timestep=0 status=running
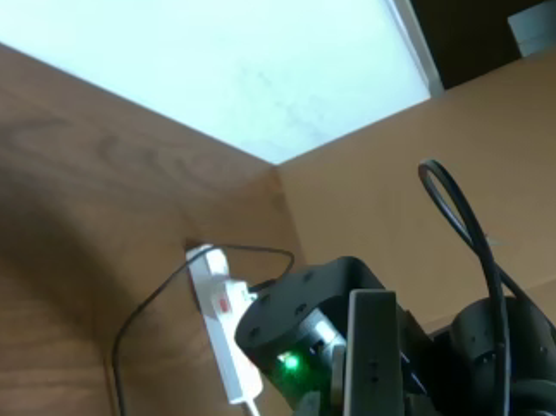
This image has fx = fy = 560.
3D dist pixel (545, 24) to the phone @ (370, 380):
1120 mm
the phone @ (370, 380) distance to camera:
78 mm
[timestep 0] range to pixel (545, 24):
1008 mm
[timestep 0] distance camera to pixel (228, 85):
824 mm
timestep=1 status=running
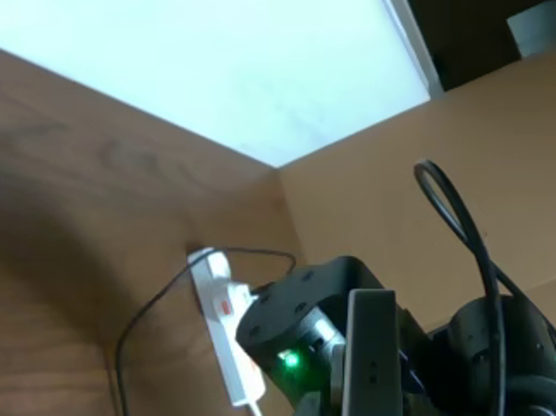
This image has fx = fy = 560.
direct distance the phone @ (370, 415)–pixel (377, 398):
3 mm
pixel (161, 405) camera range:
615 mm
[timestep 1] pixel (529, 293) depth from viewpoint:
948 mm
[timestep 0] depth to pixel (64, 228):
596 mm
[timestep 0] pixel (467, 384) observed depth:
255 mm
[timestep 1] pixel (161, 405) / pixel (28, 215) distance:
232 mm
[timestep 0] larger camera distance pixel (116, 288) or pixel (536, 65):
Pixel (536, 65)
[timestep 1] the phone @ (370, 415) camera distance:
73 mm
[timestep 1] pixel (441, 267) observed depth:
1021 mm
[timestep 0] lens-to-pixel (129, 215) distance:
700 mm
